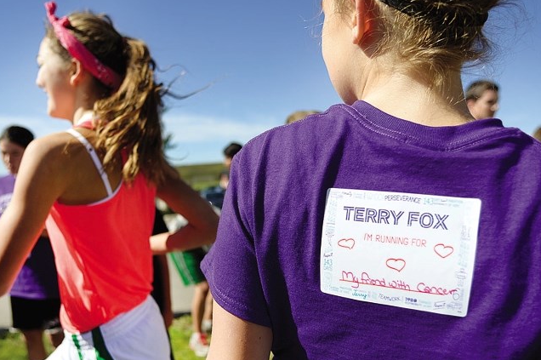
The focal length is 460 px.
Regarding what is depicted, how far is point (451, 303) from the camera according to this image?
71 cm

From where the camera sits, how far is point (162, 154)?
1917 mm

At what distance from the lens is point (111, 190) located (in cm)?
168

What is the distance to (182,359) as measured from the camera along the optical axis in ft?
15.1

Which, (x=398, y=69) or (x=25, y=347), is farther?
(x=25, y=347)

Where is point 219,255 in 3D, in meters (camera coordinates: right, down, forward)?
(-0.09, 0.14, 0.85)

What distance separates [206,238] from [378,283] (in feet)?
4.59

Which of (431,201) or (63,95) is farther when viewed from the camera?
(63,95)

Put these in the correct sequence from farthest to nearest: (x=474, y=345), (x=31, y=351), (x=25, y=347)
(x=25, y=347) > (x=31, y=351) > (x=474, y=345)

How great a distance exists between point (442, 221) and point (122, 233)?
1.35m

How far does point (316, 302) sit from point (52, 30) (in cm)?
173

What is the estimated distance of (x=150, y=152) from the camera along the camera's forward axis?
1.84 m

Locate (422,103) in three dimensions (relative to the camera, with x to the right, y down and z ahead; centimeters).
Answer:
(26, -13, 81)

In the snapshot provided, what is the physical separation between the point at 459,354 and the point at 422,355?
0.06m

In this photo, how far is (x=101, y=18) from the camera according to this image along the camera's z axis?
200 cm

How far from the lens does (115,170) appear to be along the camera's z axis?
1.70m

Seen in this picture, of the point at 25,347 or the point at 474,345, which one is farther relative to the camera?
the point at 25,347

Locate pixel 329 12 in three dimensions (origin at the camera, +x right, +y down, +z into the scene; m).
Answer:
(0.11, -0.32, 0.90)

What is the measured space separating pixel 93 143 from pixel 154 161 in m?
0.26

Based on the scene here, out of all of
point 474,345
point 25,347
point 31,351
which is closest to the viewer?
point 474,345

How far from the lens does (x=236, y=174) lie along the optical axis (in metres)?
0.84

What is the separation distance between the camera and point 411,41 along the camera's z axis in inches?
31.7

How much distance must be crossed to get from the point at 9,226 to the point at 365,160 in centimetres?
121
